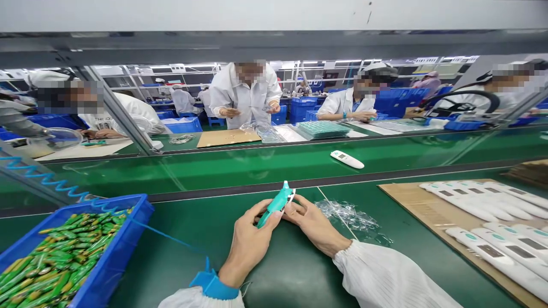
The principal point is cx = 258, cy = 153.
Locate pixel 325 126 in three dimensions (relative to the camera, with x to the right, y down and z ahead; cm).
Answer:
(40.7, -22.0, 80.9)

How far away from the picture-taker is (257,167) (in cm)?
125.4

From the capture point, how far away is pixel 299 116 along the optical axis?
2.99 metres

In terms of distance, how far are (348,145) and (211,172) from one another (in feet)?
4.26

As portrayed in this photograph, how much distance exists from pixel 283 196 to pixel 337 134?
2.101 ft

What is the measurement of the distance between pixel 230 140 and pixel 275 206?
593 mm

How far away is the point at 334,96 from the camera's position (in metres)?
1.08

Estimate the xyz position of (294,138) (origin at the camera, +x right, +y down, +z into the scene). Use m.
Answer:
(0.221, -0.126, 0.824)

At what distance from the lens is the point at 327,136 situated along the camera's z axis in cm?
72.4

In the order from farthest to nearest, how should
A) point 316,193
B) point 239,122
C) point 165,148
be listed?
point 239,122, point 165,148, point 316,193

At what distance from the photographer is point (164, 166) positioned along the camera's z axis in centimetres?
73.8

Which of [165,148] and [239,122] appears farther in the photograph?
[239,122]

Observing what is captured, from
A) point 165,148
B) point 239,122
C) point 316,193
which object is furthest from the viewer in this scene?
point 239,122

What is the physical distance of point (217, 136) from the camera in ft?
2.79

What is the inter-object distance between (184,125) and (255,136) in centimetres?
151.9

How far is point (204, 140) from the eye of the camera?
79.8 centimetres

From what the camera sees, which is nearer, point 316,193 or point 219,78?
point 316,193

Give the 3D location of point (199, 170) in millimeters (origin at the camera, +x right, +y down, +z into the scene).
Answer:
(-519, 193, 1157)

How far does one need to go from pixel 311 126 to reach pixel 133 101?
1.13 m

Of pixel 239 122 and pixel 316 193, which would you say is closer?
pixel 316 193

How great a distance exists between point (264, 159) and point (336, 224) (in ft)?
3.32

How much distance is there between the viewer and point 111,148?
2.620ft

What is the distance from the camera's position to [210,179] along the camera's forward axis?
1189mm
